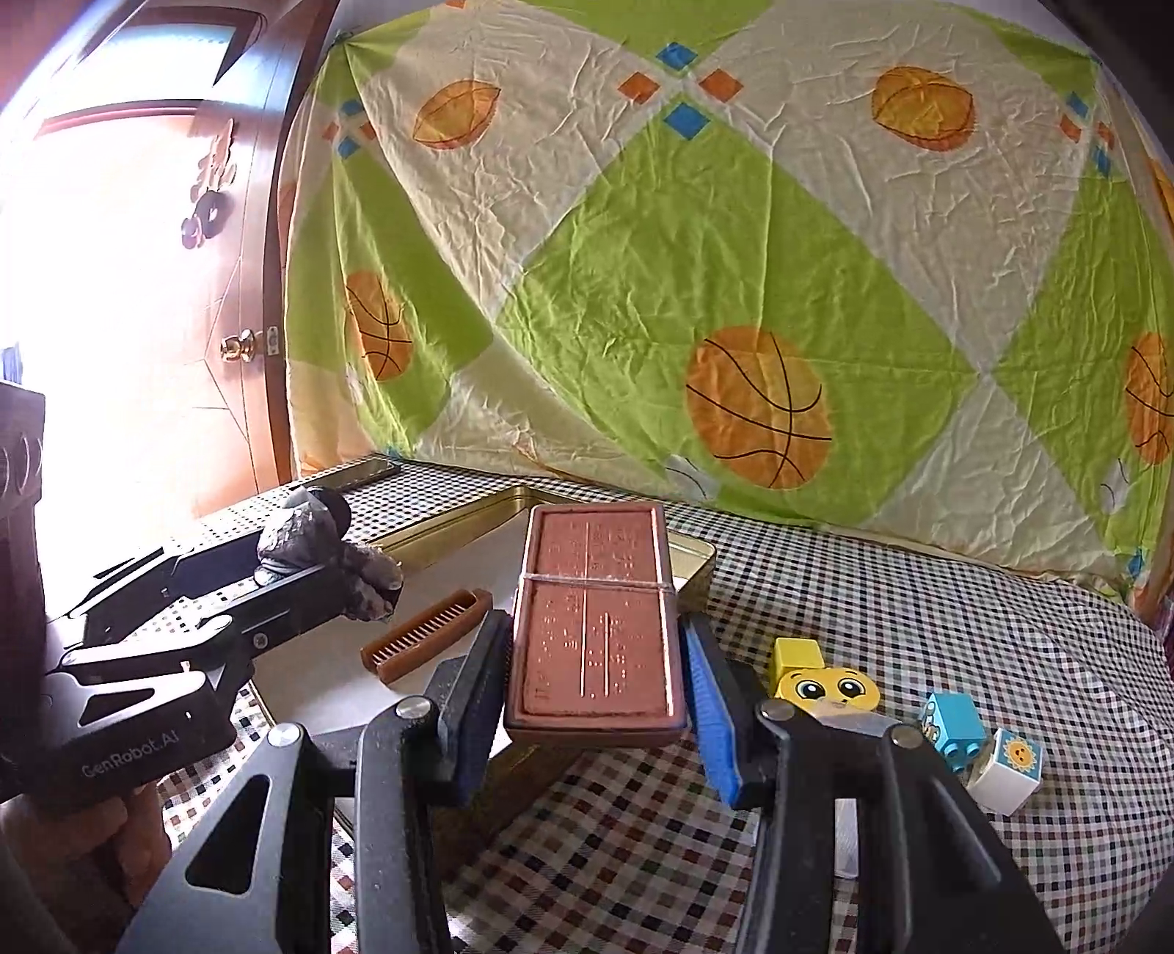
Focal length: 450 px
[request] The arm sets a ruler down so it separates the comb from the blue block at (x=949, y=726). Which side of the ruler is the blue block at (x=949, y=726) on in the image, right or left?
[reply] Right.
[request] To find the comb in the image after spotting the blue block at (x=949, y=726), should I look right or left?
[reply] Left.
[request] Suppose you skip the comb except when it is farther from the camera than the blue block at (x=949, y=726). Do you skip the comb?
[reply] No.
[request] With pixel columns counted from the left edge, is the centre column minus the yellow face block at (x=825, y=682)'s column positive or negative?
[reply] Negative.
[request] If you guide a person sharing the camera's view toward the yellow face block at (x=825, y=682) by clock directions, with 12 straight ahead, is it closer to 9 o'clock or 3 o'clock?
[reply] 3 o'clock.
